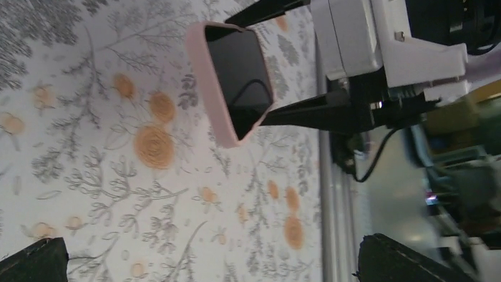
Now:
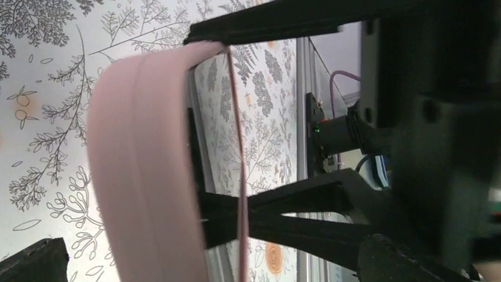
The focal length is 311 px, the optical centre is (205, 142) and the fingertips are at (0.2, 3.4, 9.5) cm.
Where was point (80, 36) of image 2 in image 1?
[88, 35]
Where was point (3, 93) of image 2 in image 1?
[23, 87]
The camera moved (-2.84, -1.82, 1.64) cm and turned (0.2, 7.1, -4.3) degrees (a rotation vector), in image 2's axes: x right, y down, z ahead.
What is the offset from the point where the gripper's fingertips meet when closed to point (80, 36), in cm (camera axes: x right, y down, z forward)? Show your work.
In image 1: (88, 35)
Lens distortion: small
Without the rotation = (88, 35) rotated by (-0.2, -7.1, 4.3) degrees = (51, 20)
Parallax in x = 51 - 80 = -29 px
Pixels from centre = 51 - 205 = -154 px
Depth = (focal length * move right - pixels from centre * move ahead) / parallax = (311 * (-2.84) - (-154) * 1.64) / (-29) = (-883.24 - (-252.56)) / (-29) = -630.68 / (-29) = 21.7 cm
Right of the camera = (x - centre x) * depth / focal length = (80 - 205) * 21.7 / 311 = -8.7 cm
Down from the camera = (y - centre y) * depth / focal length = (36 - 142) * 21.7 / 311 = -7.4 cm
From the fingertips = (right, down, depth) - fingertips = (-8.7, -7.4, 21.7) - (0.2, 3.4, 9.5) = (-8.9, -10.8, 12.2) cm
Would closing now pinch that exact spot? no
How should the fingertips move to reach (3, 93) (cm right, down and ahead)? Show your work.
In image 1: (23, 87)
Lens distortion: small
Without the rotation = (23, 87) rotated by (-0.2, -7.1, 4.3) degrees = (-28, 67)
Parallax in x = -28 - 3 = -31 px
Pixels from centre = -28 - 205 = -233 px
Depth = (focal length * move right - pixels from centre * move ahead) / parallax = (311 * (-2.84) - (-233) * 1.64) / (-31) = (-883.24 - (-382.12)) / (-31) = -501.12 / (-31) = 16.2 cm
Right of the camera: about -10.7 cm
Down from the camera: about -2.6 cm
From the fingertips = (right, down, depth) - fingertips = (-10.7, -2.6, 16.2) - (0.2, 3.4, 9.5) = (-10.9, -6.0, 6.7) cm
Would closing now pinch that exact spot? no
